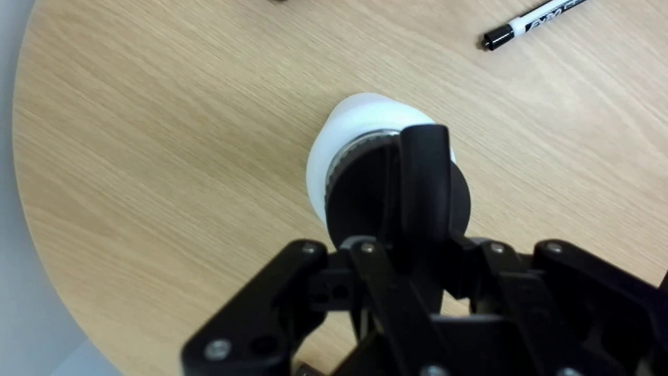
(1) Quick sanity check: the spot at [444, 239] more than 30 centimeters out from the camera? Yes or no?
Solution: no
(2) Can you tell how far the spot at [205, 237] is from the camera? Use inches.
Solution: 18.1 inches
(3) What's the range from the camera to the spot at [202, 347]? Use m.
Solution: 0.084 meters
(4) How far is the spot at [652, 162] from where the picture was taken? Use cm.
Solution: 42.1 centimeters
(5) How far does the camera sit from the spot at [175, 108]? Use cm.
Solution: 41.6 centimeters
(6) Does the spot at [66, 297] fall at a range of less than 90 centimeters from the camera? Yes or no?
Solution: yes
